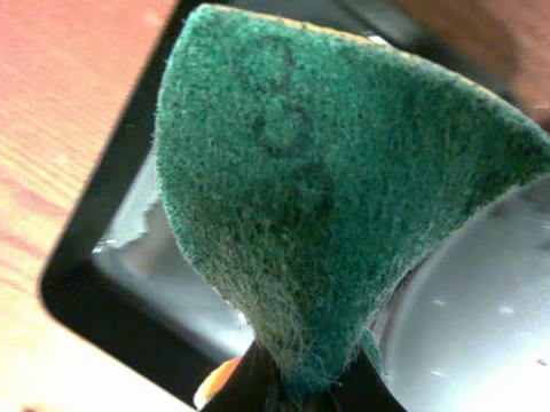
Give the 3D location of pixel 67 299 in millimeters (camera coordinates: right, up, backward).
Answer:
(-142, -64, -266)

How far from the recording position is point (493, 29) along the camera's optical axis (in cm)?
20.2

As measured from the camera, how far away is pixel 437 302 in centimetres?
24.3

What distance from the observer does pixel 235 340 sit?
0.28 metres

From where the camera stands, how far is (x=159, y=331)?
0.29m

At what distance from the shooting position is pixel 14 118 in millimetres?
271

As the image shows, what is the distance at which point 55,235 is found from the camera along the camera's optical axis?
0.29m

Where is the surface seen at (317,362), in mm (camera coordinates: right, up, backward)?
(8, -27, -64)

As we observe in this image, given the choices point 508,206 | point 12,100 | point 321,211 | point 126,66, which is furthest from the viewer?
point 12,100

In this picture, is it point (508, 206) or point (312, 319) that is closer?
point (312, 319)

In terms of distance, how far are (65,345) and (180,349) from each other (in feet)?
0.34

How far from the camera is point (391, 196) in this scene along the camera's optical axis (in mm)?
63

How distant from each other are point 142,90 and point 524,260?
254 millimetres

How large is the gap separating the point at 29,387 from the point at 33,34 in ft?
0.93

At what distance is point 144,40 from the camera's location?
0.24 metres

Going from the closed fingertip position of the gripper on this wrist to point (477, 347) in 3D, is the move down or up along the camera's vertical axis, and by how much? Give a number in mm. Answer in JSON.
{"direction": "down", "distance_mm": 65}

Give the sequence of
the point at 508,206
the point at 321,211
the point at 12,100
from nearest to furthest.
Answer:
the point at 321,211 → the point at 508,206 → the point at 12,100

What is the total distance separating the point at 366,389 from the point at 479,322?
0.23m

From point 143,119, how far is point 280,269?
19.3 cm

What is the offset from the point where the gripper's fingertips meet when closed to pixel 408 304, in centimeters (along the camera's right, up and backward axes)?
(8.3, -3.3, -15.0)

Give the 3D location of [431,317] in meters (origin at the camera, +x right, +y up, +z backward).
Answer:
(0.107, -0.077, -0.246)

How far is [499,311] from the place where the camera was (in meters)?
0.24

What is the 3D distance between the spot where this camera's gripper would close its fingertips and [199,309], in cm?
20.1

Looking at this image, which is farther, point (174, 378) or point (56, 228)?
point (56, 228)

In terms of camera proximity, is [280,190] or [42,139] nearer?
[280,190]

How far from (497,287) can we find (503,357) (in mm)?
54

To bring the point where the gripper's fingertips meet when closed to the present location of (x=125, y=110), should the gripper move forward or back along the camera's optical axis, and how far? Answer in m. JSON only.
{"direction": "forward", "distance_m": 0.116}
